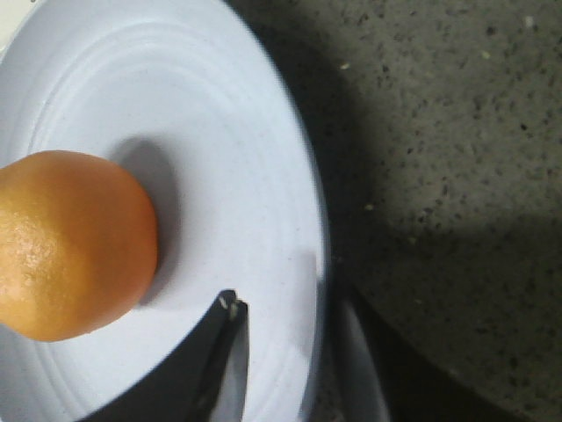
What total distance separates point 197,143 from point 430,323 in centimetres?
10.6

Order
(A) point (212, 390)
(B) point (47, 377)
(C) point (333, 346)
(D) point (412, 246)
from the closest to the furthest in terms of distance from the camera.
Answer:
(A) point (212, 390) → (C) point (333, 346) → (D) point (412, 246) → (B) point (47, 377)

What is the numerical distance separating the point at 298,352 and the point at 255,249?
3.8 centimetres

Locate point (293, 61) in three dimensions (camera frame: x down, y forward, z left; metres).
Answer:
(-0.049, 0.154, -0.005)

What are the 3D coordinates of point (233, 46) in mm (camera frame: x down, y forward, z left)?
(-50, 140, 15)

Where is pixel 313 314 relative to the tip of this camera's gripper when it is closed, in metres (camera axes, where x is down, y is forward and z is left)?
(0.003, 0.017, -0.008)

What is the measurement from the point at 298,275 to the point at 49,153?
10.2 centimetres

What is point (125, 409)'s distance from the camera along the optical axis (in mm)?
65

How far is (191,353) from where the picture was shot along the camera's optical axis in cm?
8.1

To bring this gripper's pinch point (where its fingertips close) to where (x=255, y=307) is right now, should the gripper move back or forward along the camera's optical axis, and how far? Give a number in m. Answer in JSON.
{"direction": "forward", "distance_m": 0.037}

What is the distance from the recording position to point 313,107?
0.490ft

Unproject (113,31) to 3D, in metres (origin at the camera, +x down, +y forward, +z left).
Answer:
(-0.072, 0.185, 0.070)

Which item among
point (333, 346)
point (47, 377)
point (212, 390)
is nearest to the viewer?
point (212, 390)

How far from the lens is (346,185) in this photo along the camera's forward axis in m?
0.142

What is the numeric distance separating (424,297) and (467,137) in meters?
0.048

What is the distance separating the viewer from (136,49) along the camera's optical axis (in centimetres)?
18.4

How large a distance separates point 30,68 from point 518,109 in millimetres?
210

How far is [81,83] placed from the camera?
0.209m

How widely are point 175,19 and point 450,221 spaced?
119 millimetres

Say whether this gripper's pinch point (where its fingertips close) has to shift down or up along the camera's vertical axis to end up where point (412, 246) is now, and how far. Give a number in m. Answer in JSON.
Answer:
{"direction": "up", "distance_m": 0.018}

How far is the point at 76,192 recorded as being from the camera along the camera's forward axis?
0.146 m

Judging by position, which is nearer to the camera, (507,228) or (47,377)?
(507,228)

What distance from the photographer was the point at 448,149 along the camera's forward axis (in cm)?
12.5

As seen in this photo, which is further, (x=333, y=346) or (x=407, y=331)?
(x=407, y=331)

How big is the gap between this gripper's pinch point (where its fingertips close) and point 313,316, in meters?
0.017

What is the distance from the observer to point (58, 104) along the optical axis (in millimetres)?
219

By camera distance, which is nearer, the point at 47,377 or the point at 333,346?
the point at 333,346
